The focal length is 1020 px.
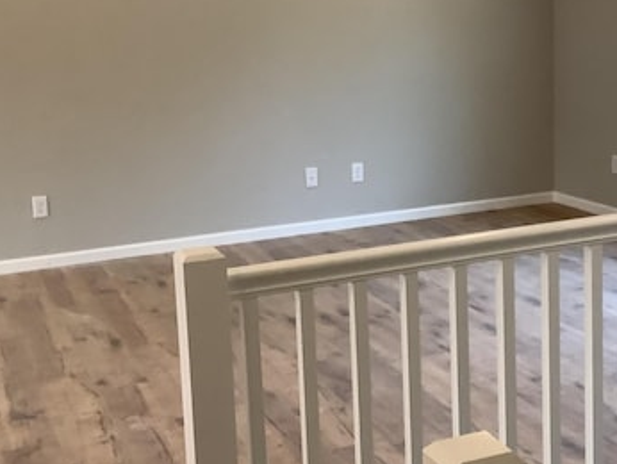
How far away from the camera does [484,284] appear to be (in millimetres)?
5026

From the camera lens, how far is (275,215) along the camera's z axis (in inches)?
246

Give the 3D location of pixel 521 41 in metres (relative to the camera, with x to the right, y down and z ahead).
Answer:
(1.41, -1.26, 6.62)

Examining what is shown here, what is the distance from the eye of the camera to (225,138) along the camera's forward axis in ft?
19.8

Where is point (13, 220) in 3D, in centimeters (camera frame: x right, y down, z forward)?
(-161, -7, 571)

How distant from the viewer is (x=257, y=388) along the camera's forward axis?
6.91 feet

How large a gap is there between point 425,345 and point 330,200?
227 centimetres

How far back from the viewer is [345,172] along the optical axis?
20.9ft

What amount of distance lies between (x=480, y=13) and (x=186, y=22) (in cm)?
194

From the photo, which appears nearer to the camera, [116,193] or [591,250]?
[591,250]

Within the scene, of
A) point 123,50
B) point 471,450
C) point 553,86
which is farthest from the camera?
point 553,86

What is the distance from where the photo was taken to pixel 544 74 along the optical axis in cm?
673

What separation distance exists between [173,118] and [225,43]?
0.53 metres

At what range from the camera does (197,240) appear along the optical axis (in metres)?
6.07

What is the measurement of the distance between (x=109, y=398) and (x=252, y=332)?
195 cm

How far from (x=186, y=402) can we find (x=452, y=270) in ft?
2.12

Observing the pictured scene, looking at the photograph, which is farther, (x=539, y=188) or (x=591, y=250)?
(x=539, y=188)

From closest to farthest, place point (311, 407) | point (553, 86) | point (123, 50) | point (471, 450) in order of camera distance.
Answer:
point (471, 450) < point (311, 407) < point (123, 50) < point (553, 86)

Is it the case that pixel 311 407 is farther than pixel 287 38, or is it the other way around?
pixel 287 38

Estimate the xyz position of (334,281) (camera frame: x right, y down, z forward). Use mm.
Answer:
(54, 101, 2110)

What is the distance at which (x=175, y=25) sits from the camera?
579 cm

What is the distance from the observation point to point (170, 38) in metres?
5.80

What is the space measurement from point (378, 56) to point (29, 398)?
3271 mm
